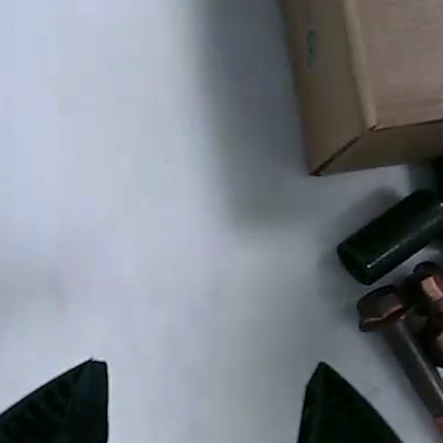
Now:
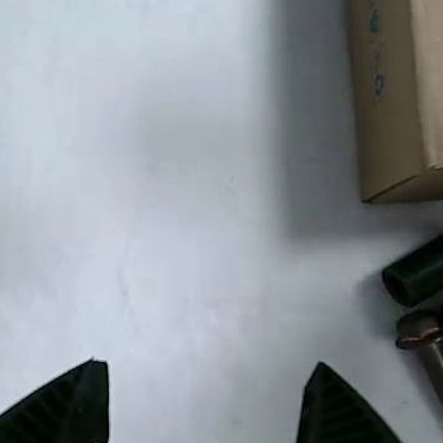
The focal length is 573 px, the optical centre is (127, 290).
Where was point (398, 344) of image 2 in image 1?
[361, 327]
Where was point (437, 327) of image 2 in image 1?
[400, 304]
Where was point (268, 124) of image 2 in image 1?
[202, 99]
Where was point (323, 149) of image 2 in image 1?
[264, 122]
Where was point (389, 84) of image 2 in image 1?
[322, 41]
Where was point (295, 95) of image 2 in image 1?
[229, 65]
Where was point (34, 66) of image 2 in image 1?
out of view
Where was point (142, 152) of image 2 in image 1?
[68, 141]
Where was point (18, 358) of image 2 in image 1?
out of view
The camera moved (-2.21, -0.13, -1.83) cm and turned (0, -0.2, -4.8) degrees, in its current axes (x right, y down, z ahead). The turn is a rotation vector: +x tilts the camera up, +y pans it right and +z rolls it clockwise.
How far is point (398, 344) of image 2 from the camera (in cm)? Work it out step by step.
Same point in image 1: (361, 327)
Lens distortion: small
Without the rotation = (361, 327) rotated by (0, 0.2, 4.8) degrees = (359, 347)
Parallax in x = 359 - 398 = -39 px
Pixels from centre = 359 - 127 = 232 px
Depth = (focal length * move right - pixels from centre * move ahead) / parallax = (573 * (-2.21) - 232 * (-1.83)) / (-39) = (-1266.33 - (-424.56)) / (-39) = -841.77 / (-39) = 21.6 cm
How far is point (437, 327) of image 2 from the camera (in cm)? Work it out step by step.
Same point in image 1: (400, 304)
Lens distortion: small
Without the rotation = (400, 304) rotated by (0, 0.2, 4.8) degrees = (400, 327)
Parallax in x = 400 - 437 = -37 px
Pixels from centre = 400 - 127 = 273 px
Depth = (focal length * move right - pixels from centre * move ahead) / parallax = (573 * (-2.21) - 273 * (-1.83)) / (-37) = (-1266.33 - (-499.59)) / (-37) = -766.74 / (-37) = 20.7 cm
